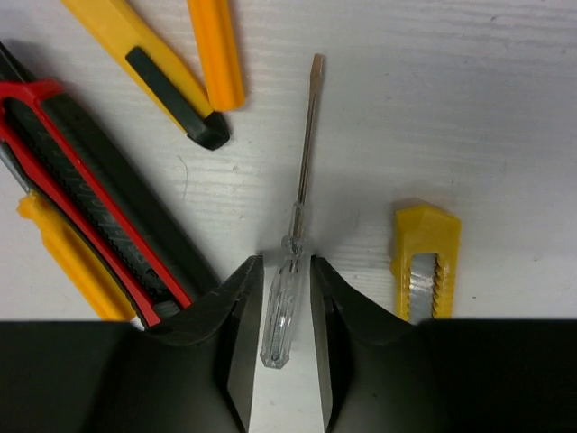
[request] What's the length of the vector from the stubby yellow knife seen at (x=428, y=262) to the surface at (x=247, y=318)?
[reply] roughly 7.5 cm
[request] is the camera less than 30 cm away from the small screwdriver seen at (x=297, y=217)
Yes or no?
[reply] yes
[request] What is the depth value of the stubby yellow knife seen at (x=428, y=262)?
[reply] roughly 13.6 cm
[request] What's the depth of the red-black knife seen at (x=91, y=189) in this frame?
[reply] roughly 12.8 cm
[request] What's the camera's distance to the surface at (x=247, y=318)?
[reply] roughly 10.2 cm
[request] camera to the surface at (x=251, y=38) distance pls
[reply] roughly 10.7 cm
